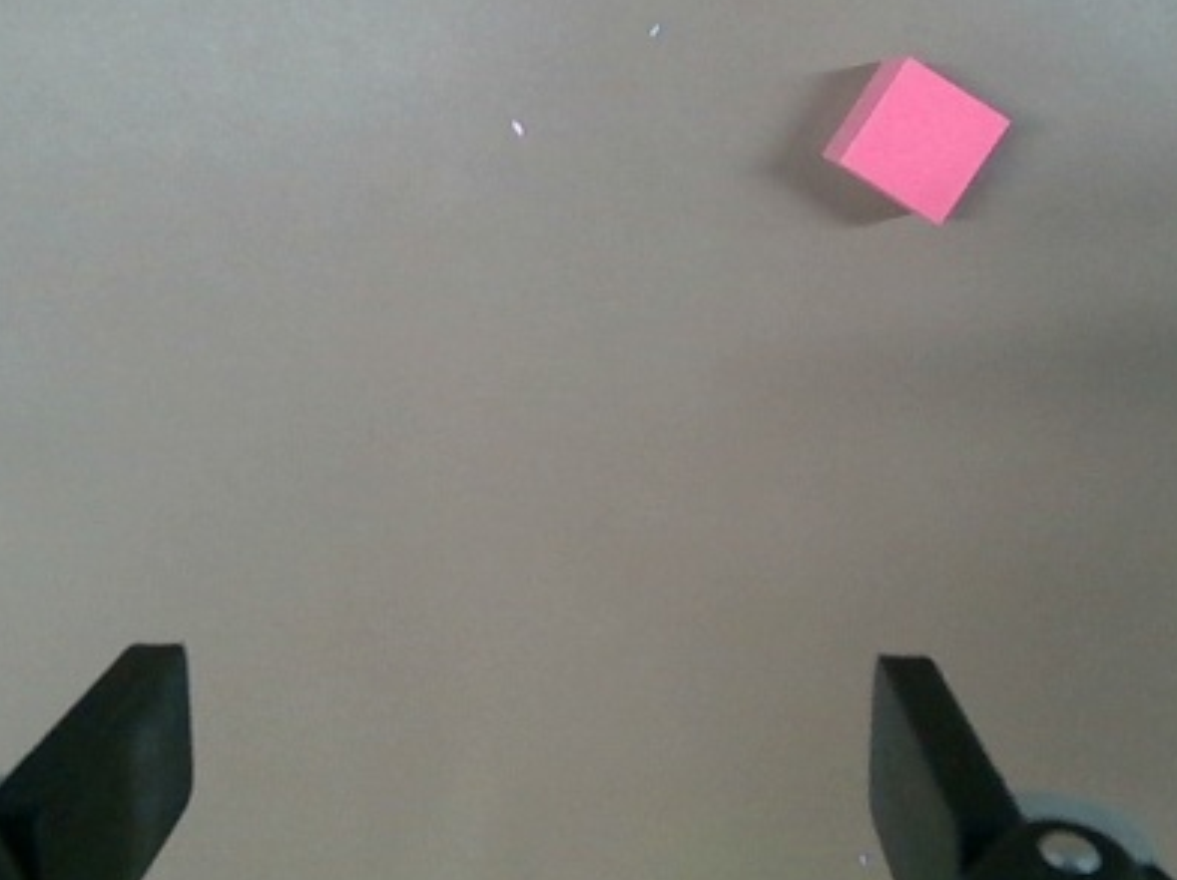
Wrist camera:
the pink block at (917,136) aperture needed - 6.7 cm
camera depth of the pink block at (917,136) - 55.8 cm
